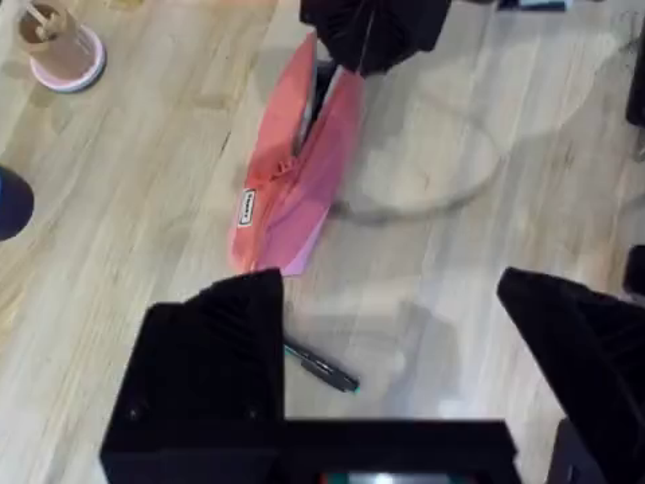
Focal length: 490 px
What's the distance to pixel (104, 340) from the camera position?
45.9 cm.
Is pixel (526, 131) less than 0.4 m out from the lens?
No.
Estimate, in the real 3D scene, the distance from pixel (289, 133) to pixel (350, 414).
26.0 cm.
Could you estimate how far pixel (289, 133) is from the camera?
43.8 cm.
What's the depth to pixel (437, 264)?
48.2 cm.
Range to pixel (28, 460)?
43.2 cm.
